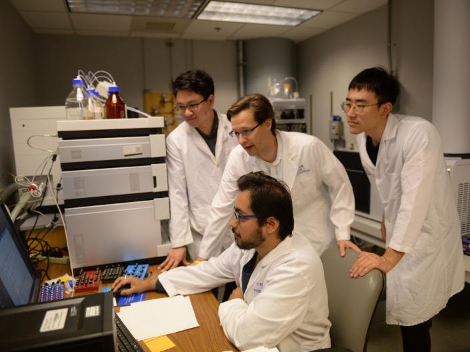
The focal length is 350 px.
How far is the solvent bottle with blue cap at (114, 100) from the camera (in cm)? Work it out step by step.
Endpoints: (115, 85), (115, 118)
True size ≈ 14.8 cm
Size in the image = 118 - 85 = 33 px
Depth = focal length * true size / size in the image = 350 * 14.8 / 33 = 157.0 cm
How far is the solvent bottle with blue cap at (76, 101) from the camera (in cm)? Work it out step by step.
Endpoints: (76, 77), (76, 119)
True size ≈ 19.9 cm
Size in the image = 119 - 77 = 42 px
Depth = focal length * true size / size in the image = 350 * 19.9 / 42 = 165.8 cm
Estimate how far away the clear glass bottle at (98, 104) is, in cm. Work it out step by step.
Endpoints: (96, 90), (97, 118)
True size ≈ 12.9 cm
Size in the image = sqrt((97 - 96)^2 + (118 - 90)^2) = 28 px
Depth = focal length * true size / size in the image = 350 * 12.9 / 28 = 161.2 cm
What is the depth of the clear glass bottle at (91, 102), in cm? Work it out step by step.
Endpoints: (90, 88), (90, 119)
True size ≈ 14.1 cm
Size in the image = 119 - 88 = 31 px
Depth = focal length * true size / size in the image = 350 * 14.1 / 31 = 159.2 cm
